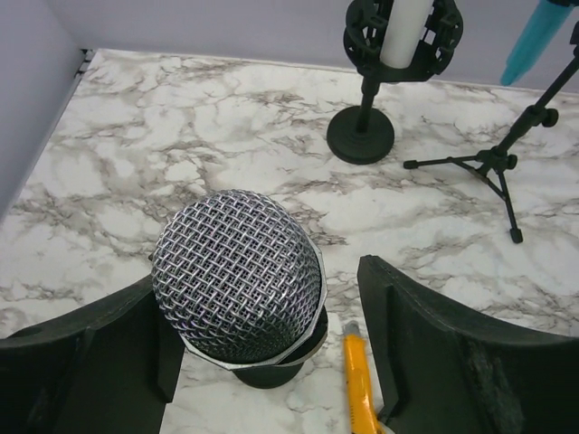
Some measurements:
**Does the microphone @ (238,271) appear on the left or right relative to the tool tip?**
The microphone @ (238,271)? left.

